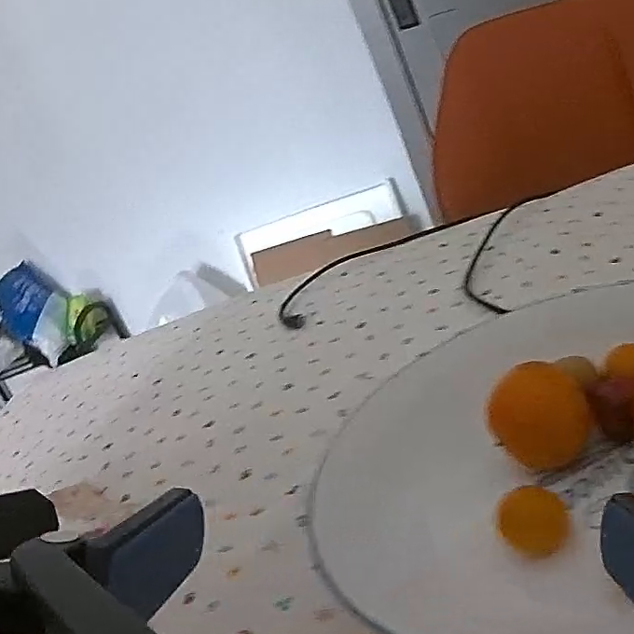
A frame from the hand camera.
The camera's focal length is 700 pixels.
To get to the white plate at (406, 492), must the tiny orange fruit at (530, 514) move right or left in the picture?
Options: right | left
left

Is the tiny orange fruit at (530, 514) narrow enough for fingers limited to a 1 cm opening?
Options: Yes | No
No

